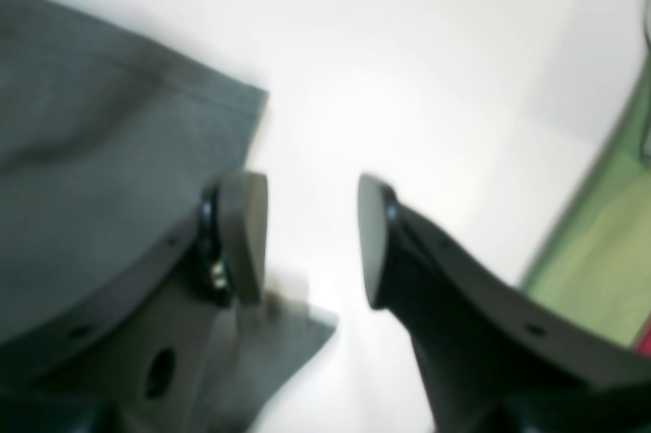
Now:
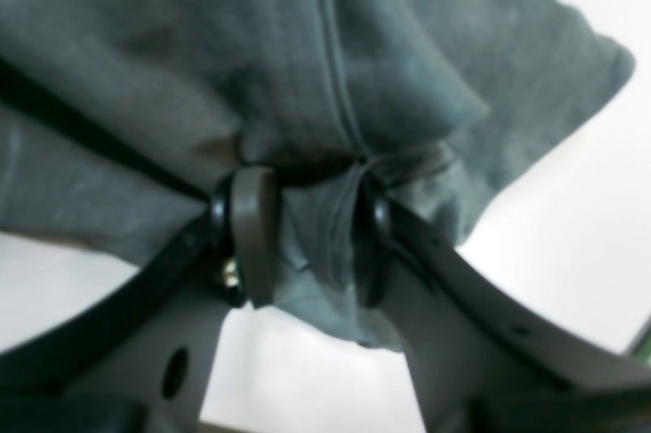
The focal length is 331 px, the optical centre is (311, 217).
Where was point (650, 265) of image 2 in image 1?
[400, 372]
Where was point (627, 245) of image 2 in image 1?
[381, 362]
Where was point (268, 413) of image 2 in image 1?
out of view
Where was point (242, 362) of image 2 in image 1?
out of view
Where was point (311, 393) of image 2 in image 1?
out of view
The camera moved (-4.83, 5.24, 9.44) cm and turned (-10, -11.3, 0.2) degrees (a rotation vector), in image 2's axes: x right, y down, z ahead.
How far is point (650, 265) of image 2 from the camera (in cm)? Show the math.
In image 1: (400, 372)
Lens distortion: small
Without the rotation = (400, 372) rotated by (10, 11.3, -0.2) degrees = (467, 314)
Parallax in x = 467 - 650 = -183 px
Pixels from centre = 467 - 311 = 156 px
Depth = (focal length * move right - pixels from centre * move ahead) / parallax = (331 * (-4.83) - 156 * 9.44) / (-183) = (-1598.73 - 1472.64) / (-183) = -3071.37 / (-183) = 16.8 cm
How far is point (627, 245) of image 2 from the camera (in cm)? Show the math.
In image 1: (381, 362)
Lens distortion: small
Without the rotation = (381, 362) rotated by (10, 11.3, -0.2) degrees = (447, 304)
Parallax in x = 447 - 627 = -180 px
Pixels from centre = 447 - 311 = 136 px
Depth = (focal length * move right - pixels from centre * move ahead) / parallax = (331 * (-4.83) - 136 * 9.44) / (-180) = (-1598.73 - 1283.84) / (-180) = -2882.57 / (-180) = 16.0 cm
